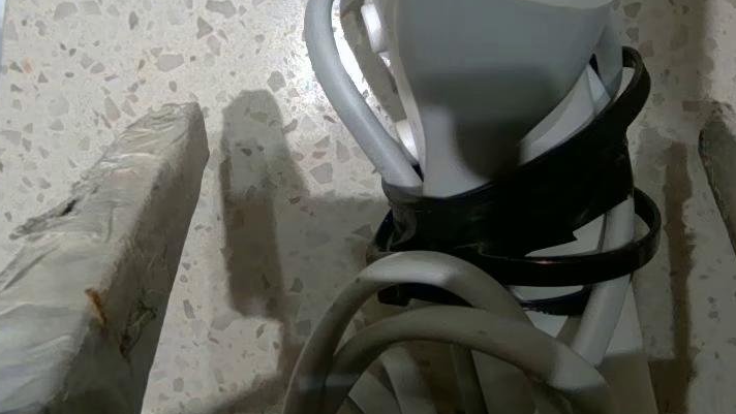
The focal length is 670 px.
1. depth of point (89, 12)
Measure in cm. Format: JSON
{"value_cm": 14.5}
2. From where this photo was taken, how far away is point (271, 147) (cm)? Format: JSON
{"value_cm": 14.7}
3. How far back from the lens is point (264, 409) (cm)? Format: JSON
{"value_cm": 15.9}
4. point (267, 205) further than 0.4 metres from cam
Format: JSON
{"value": false}
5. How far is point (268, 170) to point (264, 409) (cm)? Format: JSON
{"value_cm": 5.7}
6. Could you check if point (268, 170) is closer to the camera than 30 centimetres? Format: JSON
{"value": true}
